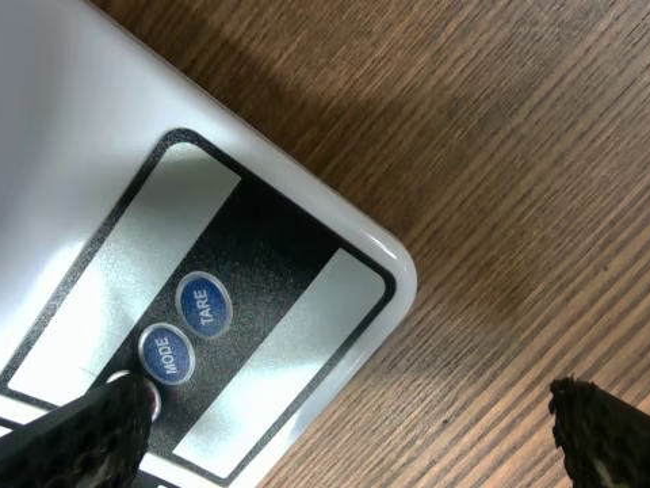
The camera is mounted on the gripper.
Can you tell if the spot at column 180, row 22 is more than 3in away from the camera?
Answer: Yes.
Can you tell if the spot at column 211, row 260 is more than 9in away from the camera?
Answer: No.
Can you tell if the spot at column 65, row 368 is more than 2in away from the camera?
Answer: Yes.
